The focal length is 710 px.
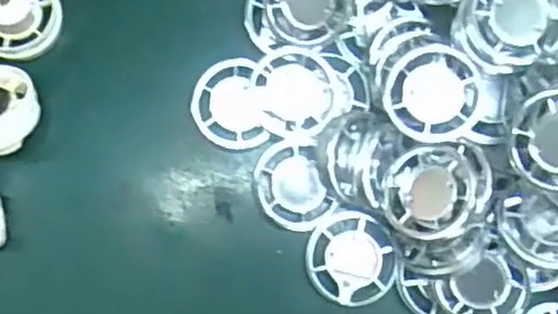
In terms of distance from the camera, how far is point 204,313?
307 millimetres

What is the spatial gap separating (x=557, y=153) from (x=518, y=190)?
1.12 inches

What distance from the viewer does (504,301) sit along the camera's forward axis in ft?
0.957

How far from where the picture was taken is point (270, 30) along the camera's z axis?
1.034ft

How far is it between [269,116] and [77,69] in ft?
0.296

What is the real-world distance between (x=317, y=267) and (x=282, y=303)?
0.077 feet

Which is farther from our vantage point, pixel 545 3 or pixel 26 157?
pixel 26 157

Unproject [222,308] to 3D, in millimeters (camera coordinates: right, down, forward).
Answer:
(-25, 66, 308)

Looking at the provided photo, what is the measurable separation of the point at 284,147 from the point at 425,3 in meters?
0.092

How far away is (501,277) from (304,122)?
0.343 ft

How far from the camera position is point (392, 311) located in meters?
0.313

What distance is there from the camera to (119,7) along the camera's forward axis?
0.318 metres

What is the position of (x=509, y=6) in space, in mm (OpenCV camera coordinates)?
(91, -59, 284)

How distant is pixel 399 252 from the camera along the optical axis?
0.306 meters

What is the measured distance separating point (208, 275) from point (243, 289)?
1.7cm

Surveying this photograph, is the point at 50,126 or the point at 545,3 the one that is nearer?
the point at 545,3

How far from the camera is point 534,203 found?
0.967 ft

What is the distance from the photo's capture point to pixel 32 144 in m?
0.313

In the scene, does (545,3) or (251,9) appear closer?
(545,3)

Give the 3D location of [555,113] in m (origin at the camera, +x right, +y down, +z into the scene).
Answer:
(0.105, -0.017, 0.274)

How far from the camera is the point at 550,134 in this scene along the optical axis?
27.6 cm
